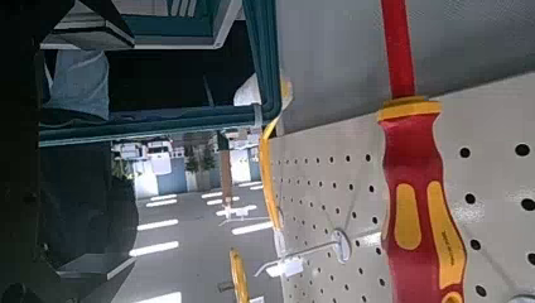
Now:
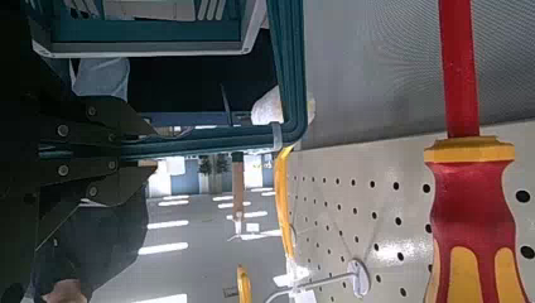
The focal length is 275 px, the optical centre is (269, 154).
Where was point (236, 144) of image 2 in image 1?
[219, 122]
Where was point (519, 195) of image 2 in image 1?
[462, 151]
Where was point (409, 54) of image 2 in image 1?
[375, 38]
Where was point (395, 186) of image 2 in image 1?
[367, 158]
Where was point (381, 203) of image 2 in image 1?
[356, 175]
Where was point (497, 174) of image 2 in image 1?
[428, 125]
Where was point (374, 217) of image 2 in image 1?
[350, 189]
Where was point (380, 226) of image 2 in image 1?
[356, 196]
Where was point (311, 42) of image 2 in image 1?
[287, 31]
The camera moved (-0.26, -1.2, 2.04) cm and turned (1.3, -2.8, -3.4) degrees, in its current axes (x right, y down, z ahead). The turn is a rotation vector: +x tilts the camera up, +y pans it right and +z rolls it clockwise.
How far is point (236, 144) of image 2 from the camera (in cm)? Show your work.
Same point in image 1: (219, 122)
Lens distortion: small
With the camera's turn undone = (219, 122) rotated by (-1.3, 2.8, 3.4) degrees = (235, 126)
Shift in y = 126 - 144 = -18 px
Pixels from centre = 126 - 154 = -28 px
Depth = (focal length · move down - pixels from centre · move ahead) / shift = (275 · (-1.2) - (-28) · 2.04) / (-18) = (-330 - (-57.12)) / (-18) = -272.88 / (-18) = 15.2 cm
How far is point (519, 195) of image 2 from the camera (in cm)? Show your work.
Same point in image 1: (462, 151)
Lens distortion: small
With the camera's turn undone = (462, 151) rotated by (-1.3, 2.8, 3.4) degrees = (483, 170)
Shift in x = 483 - 519 = -36 px
Pixels from centre = 483 - 269 = 214 px
Depth = (focal length · move right - pixels from centre · move ahead) / shift = (275 · (-0.26) - 214 · 2.04) / (-36) = (-71.5 - 436.56) / (-36) = -508.06 / (-36) = 14.1 cm
